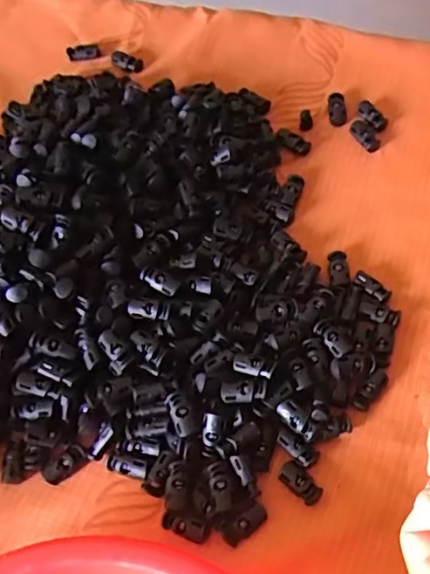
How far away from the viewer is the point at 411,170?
0.415 metres

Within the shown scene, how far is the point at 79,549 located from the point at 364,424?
0.553 feet

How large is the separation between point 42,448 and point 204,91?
30.1 cm

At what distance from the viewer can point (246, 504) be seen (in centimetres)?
30.7

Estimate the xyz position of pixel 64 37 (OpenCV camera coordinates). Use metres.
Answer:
(-0.124, -0.215, 0.553)

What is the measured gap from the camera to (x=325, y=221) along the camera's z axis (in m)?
0.407

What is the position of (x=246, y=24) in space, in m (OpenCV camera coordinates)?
(0.033, -0.227, 0.521)

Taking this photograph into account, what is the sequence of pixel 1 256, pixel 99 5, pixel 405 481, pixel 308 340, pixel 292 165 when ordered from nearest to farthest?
pixel 405 481, pixel 308 340, pixel 1 256, pixel 292 165, pixel 99 5

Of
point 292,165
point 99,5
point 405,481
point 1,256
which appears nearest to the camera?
point 405,481

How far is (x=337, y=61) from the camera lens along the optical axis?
483 mm

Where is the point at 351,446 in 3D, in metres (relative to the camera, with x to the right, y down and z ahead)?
(0.082, 0.096, 0.319)

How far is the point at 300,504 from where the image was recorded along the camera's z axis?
30.6 cm

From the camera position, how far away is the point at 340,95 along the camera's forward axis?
1.480ft

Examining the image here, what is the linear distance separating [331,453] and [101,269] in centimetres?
18.4

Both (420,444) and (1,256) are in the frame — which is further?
(1,256)

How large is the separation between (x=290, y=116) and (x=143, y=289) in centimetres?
19.7

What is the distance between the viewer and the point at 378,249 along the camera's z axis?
38.7 cm

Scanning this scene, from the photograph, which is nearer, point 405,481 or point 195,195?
point 405,481

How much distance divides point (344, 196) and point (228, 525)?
24.4 cm

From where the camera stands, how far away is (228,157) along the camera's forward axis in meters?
0.410

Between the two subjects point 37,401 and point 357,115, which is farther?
point 357,115

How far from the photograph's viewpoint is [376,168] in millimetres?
422

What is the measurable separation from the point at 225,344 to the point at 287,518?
0.110 meters
